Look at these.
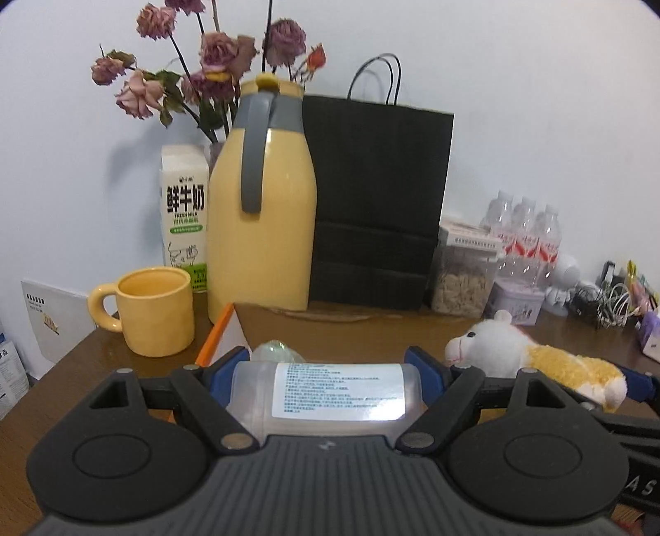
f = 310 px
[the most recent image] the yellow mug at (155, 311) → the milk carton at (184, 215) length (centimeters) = 18.3
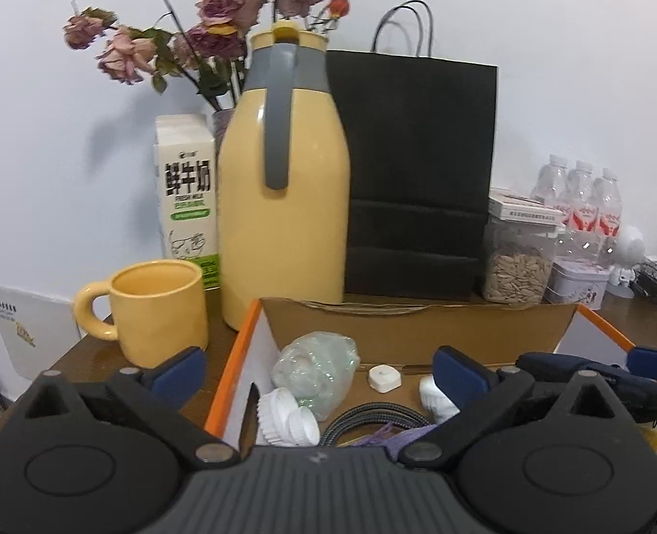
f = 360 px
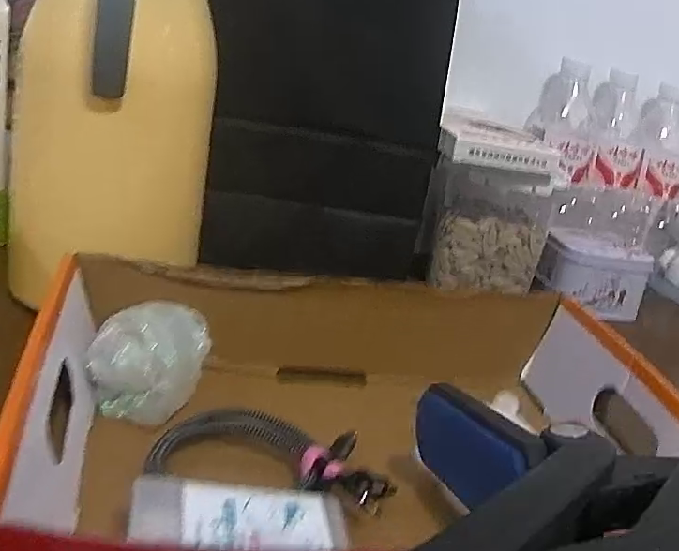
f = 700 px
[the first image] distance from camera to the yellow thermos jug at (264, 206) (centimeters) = 31.6
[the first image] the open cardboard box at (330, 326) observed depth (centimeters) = 31.6
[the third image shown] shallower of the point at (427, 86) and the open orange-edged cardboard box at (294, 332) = open orange-edged cardboard box at (294, 332)
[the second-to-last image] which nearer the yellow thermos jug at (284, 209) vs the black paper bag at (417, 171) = yellow thermos jug
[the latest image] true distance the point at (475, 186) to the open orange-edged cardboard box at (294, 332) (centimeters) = 23.4
